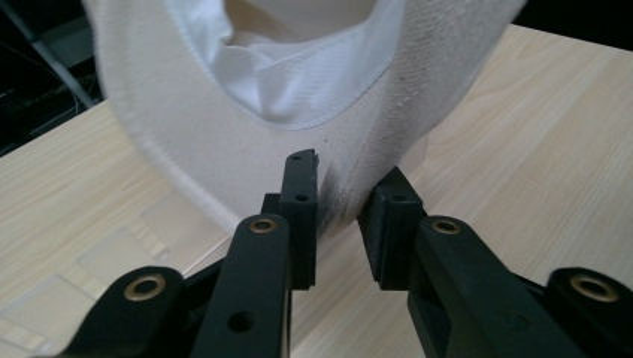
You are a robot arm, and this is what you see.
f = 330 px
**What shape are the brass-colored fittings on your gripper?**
They are round rings.

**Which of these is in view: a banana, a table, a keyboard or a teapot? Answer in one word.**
Table

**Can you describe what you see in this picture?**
My black gripper jaws are around the edge of a cream-colored fabric item with a white lining, above a light wood-grain table with a clear plastic item on it.

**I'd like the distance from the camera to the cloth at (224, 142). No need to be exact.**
About 0.20 meters.

